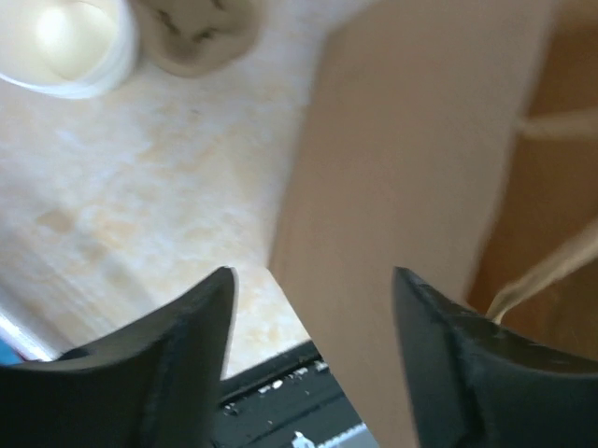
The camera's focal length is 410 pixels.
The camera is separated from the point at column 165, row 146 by 40.5 centimetres.
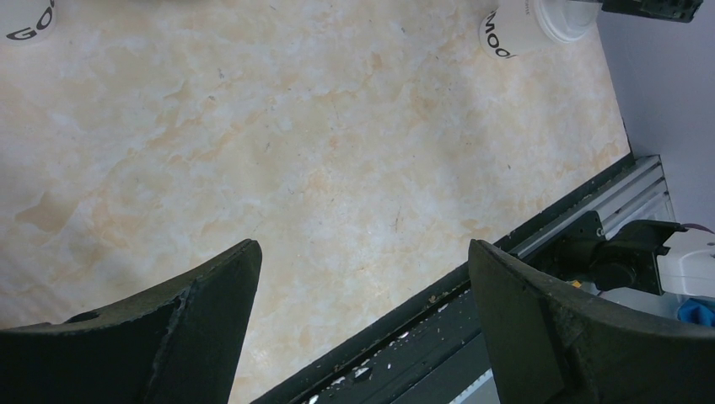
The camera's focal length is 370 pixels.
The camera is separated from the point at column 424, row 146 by 45.5 centimetres.
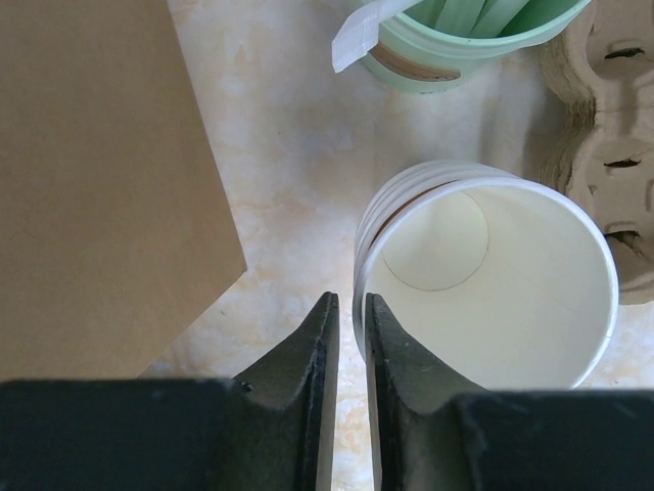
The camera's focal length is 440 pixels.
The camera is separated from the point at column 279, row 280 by 33.7 centimetres.
